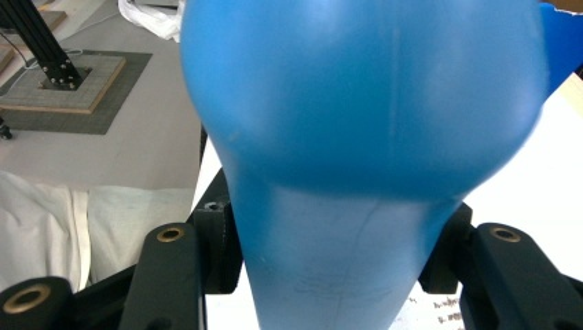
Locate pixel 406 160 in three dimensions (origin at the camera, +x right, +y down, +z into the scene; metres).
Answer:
(0.016, -0.001, 0.040)

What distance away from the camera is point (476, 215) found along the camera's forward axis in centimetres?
30.6

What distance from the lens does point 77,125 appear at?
1.22 meters

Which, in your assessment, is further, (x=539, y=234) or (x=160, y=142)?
(x=160, y=142)

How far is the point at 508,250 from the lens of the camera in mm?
62

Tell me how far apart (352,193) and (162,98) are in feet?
4.78

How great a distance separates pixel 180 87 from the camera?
4.584ft

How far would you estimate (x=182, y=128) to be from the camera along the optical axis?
123.2 centimetres

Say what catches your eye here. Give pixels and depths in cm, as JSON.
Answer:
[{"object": "bottle", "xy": [358, 103], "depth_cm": 3.8}]

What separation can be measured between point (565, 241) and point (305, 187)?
1.218 ft

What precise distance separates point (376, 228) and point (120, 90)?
1.58 m

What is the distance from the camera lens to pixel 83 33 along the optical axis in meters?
1.66

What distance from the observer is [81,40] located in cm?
161.1

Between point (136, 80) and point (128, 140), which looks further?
point (136, 80)

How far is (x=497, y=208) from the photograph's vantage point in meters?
0.31

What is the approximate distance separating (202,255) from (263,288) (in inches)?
0.70

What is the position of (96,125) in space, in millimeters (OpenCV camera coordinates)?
(-802, -160, 1227)
